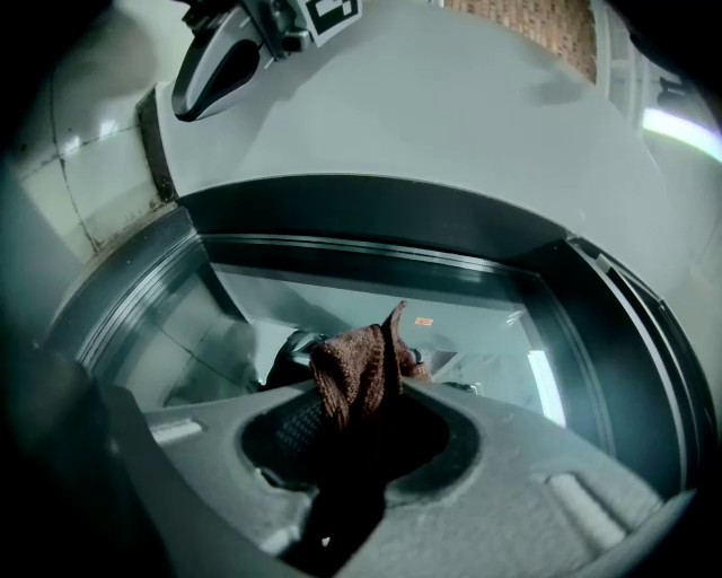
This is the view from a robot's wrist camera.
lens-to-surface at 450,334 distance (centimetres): 42.6
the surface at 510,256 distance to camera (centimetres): 23.7
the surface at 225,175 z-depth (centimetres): 24.6
